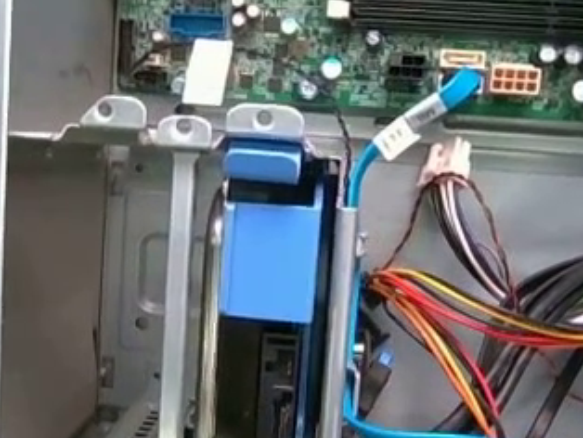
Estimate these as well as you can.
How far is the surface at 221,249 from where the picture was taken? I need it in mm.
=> Approximately 166mm.
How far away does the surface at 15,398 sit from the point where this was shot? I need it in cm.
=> 21.9cm, roughly.
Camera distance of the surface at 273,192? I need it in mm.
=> Looks like 166mm.
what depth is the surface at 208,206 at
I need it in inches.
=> Approximately 6.9in.
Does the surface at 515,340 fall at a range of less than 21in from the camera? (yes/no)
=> yes
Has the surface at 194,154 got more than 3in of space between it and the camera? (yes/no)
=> yes
